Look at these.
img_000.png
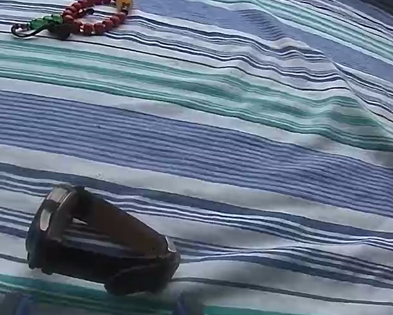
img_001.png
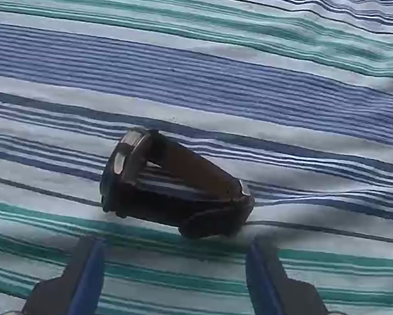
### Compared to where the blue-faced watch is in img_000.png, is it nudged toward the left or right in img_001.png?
right

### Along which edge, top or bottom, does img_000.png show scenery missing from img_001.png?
top

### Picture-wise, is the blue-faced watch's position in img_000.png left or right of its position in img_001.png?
left

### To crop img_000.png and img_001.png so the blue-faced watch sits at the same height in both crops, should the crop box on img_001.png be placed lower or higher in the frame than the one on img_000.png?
higher

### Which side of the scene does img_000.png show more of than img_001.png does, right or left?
right

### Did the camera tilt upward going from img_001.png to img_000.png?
yes

